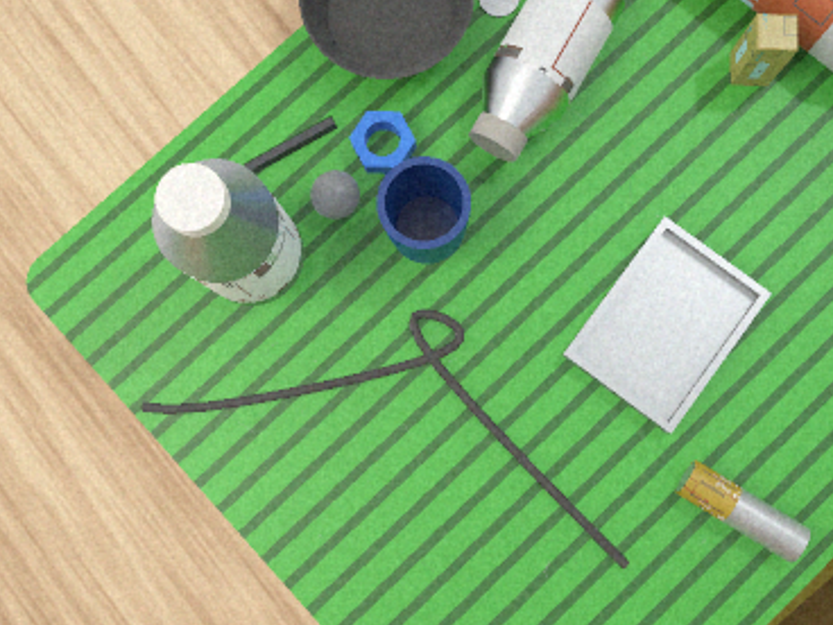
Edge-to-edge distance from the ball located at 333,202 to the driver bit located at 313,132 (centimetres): 2.4
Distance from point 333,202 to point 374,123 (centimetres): 5.3
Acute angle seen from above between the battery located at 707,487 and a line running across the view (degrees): 32
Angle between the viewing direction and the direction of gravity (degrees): 7
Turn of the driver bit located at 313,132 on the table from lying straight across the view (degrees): 30
